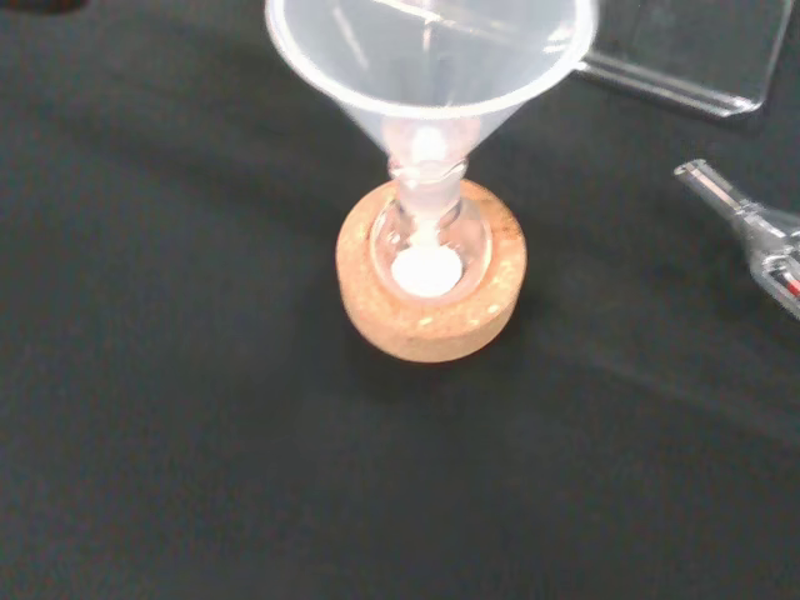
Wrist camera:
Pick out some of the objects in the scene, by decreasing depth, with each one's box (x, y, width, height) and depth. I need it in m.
clear plastic tray: [580, 0, 214, 118]; 0.406 m
clear glass adapter: [675, 160, 125, 159]; 0.338 m

